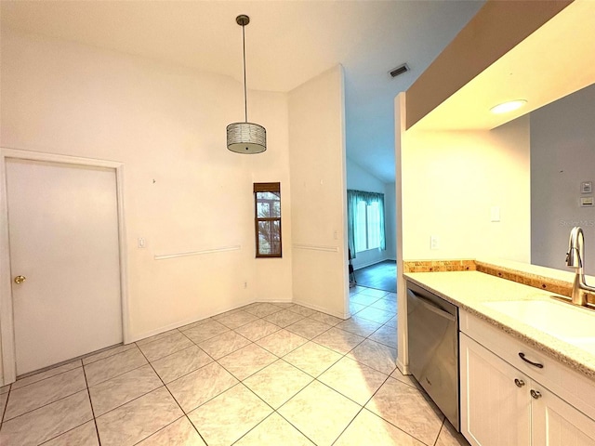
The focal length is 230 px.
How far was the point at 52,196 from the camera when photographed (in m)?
2.22

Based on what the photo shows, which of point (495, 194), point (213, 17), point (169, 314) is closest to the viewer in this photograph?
point (495, 194)

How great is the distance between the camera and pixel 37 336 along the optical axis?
7.00ft

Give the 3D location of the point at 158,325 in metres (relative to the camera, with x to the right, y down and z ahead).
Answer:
(-1.72, 1.27, 2.79)

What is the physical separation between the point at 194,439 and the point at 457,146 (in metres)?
2.87

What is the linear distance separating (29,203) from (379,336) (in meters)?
3.78

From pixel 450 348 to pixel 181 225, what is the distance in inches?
120

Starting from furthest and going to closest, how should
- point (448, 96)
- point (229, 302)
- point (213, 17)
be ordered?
point (229, 302), point (213, 17), point (448, 96)

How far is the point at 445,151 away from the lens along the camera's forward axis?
191 centimetres

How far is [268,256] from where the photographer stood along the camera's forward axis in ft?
12.2

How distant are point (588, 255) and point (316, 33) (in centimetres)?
385

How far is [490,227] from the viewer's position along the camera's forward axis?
1900mm

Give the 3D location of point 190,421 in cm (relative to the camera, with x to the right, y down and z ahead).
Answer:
(-73, 135, 153)

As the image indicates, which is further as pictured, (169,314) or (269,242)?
(269,242)

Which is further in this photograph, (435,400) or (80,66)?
(80,66)

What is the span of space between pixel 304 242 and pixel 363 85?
252cm

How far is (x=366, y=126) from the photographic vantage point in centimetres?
430

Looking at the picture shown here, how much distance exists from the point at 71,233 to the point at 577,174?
5513mm

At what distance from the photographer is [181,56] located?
2.78 metres

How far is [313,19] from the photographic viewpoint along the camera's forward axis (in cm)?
230

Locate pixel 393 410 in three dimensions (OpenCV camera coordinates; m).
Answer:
(0.67, 1.30, 1.56)

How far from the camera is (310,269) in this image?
344 centimetres

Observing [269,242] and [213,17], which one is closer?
[213,17]
